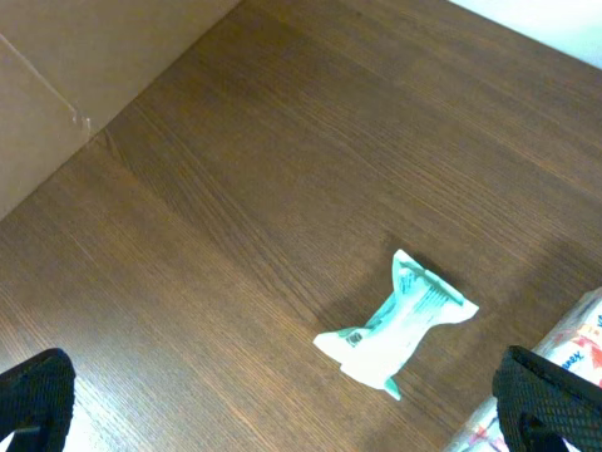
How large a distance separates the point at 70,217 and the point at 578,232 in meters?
0.537

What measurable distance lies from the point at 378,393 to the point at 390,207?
18.0 cm

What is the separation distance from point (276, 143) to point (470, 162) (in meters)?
0.213

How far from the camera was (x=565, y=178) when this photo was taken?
16.17 inches

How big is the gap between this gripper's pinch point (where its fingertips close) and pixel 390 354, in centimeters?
25.4

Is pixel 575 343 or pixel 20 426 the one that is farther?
pixel 575 343

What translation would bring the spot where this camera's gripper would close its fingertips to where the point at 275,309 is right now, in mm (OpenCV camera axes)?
(-24, 47, 302)

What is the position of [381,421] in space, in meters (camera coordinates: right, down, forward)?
(0.070, 0.168, 0.349)

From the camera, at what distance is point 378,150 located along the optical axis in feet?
1.473

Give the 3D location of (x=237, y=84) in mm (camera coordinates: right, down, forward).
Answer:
(-79, -176, 507)

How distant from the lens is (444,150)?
43.9 centimetres

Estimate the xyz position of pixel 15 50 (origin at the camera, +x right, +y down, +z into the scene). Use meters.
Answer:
(-0.269, -0.165, 0.379)

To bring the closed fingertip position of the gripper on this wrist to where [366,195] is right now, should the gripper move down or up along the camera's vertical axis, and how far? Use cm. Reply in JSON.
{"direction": "up", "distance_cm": 6.6}

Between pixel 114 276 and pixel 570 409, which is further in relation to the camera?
pixel 114 276

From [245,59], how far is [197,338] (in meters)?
0.348

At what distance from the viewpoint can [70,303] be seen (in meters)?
0.426

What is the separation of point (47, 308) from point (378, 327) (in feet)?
1.131

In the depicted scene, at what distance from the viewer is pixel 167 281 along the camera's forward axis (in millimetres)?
421

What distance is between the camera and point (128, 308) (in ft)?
1.363

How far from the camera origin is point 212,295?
41.0 cm

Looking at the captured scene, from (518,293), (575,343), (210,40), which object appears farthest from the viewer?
(210,40)

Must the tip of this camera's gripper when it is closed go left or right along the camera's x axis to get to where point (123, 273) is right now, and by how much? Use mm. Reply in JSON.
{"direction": "left", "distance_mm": 188}

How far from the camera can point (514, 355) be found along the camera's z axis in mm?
86

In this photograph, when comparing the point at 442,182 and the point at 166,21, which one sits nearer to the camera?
the point at 442,182

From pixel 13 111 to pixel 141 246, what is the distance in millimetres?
187

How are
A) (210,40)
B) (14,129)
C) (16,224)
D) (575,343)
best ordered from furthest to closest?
(210,40)
(16,224)
(14,129)
(575,343)

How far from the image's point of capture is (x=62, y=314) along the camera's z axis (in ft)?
1.386
